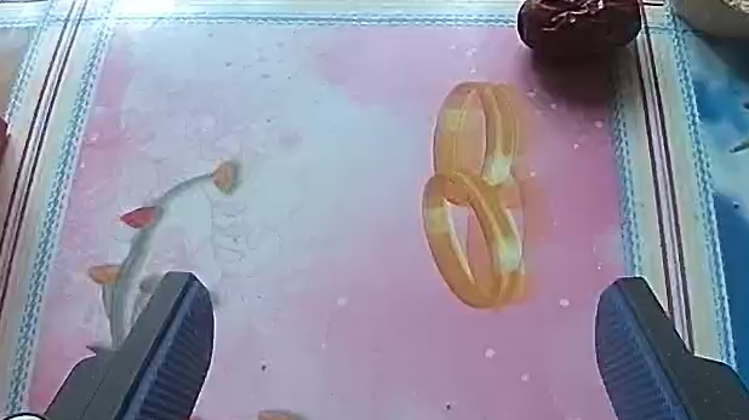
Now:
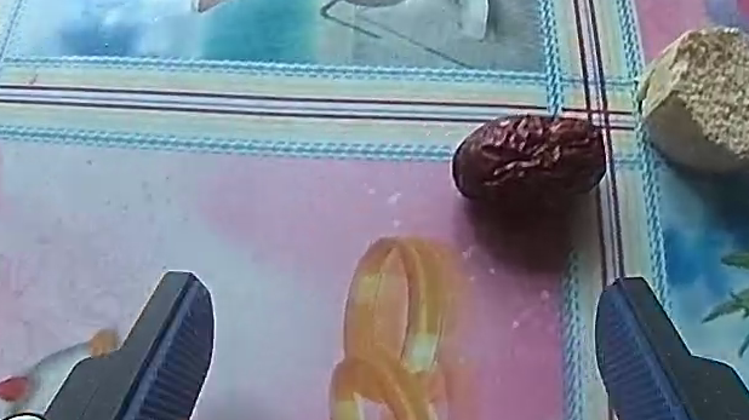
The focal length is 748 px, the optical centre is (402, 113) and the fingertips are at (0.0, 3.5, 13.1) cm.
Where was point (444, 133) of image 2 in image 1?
[509, 5]
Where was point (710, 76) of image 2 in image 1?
out of view
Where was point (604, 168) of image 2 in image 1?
[639, 28]
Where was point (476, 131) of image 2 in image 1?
out of view
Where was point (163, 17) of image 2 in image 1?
out of view
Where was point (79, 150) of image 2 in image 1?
[200, 28]
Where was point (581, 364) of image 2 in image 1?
[631, 179]
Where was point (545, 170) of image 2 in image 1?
[592, 17]
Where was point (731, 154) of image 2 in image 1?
[743, 14]
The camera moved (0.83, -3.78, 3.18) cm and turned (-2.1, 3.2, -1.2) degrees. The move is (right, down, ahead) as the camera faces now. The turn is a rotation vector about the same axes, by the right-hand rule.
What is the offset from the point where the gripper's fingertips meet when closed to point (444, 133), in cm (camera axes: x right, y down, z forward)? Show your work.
Match in image 1: (509, 5)
Lens distortion: small
Corrected for the turn = (509, 5) rotated by (2.1, -3.2, 1.2) degrees = (470, -21)
Parallax in y = -21 - 133 = -154 px
Pixels from centre = -21 - 113 = -134 px
Depth = (focal length * move down - pixels from centre * move ahead) / parallax = (748 * (-3.78) - (-134) * 3.18) / (-154) = (-2827.44 - (-426.12)) / (-154) = -2401.32 / (-154) = 15.6 cm
Right of the camera = (x - centre x) * depth / focal length = (444 - 402) * 15.6 / 748 = 0.9 cm
Down from the camera = (y - centre y) * depth / focal length = (133 - 113) * 15.6 / 748 = 0.4 cm
From the fingertips = (right, down, depth) - fingertips = (0.9, 0.4, 15.6) - (0.0, 3.5, 13.1) = (0.9, -3.1, 2.5) cm
Between the fingers? no
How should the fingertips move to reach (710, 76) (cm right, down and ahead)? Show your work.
Match in image 1: out of view, so can't triangulate
Depth ~ 14.7 cm
Right of the camera ~ 6.5 cm
Down from the camera ~ -0.8 cm
From the fingertips = (right, down, depth) - fingertips = (6.5, -0.8, 14.7) - (0.0, 3.5, 13.1) = (6.5, -4.3, 1.6) cm
Between the fingers? no
